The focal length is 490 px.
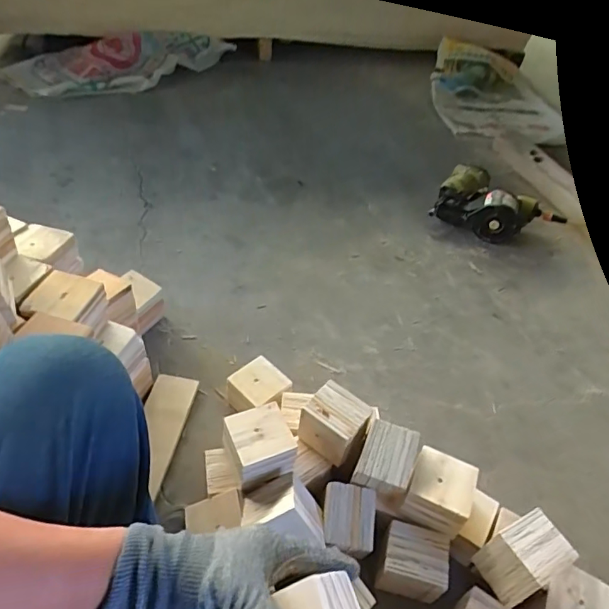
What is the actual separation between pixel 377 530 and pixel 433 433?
310 mm

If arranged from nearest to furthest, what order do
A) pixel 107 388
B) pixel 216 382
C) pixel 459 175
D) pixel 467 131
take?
pixel 107 388, pixel 216 382, pixel 459 175, pixel 467 131

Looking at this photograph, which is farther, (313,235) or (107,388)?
(313,235)

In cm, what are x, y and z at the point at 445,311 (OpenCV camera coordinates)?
(37.7, 1.8, 131.2)

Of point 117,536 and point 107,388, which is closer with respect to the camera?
point 117,536

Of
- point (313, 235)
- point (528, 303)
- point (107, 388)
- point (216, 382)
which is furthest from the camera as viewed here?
point (313, 235)

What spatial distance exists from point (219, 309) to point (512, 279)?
2.925 ft

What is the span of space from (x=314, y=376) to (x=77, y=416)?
69.4 cm

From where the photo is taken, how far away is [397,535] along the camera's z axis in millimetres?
753

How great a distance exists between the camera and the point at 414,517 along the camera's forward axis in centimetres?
77.2

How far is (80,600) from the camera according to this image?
0.322 m

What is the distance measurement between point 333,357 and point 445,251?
0.647 metres

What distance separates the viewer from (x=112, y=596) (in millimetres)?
329

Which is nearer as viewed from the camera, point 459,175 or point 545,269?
point 545,269

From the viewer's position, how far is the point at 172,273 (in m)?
1.340

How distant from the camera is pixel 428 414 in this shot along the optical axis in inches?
41.14

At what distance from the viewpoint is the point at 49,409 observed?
1.326 ft

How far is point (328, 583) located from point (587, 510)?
76.9 cm

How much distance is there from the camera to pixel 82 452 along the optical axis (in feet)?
1.385

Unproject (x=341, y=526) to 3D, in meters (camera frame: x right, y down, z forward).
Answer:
(0.058, 0.347, 0.764)

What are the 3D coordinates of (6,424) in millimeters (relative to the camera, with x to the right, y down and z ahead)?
(-236, 95, 387)

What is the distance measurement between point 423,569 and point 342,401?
27.2cm

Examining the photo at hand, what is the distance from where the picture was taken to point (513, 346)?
123.7cm
